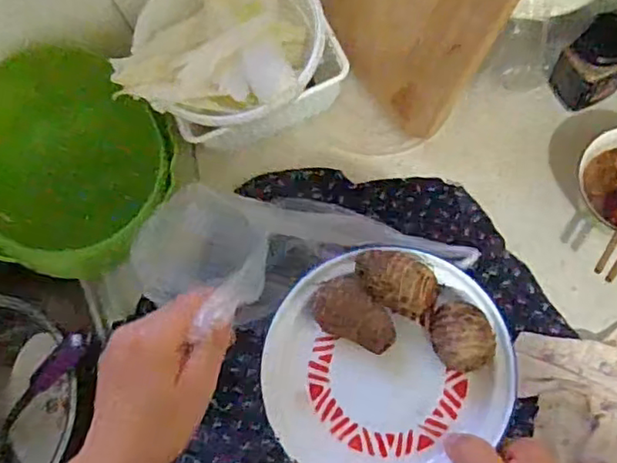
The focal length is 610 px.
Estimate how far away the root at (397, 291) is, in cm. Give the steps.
Edge pixels: (355, 264), (438, 296)
True size ≈ 6.0 cm
Size in the image = √((438 - 355)² + (296 - 264)²) = 89 px
Depth = focal length × true size / size in the image = 610 × 6.0 / 89 = 41.1 cm
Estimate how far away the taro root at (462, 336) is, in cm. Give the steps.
Edge pixels: (462, 300), (462, 373)
True size ≈ 4.7 cm
Size in the image = 373 - 300 = 73 px
Depth = focal length × true size / size in the image = 610 × 4.7 / 73 = 39.3 cm
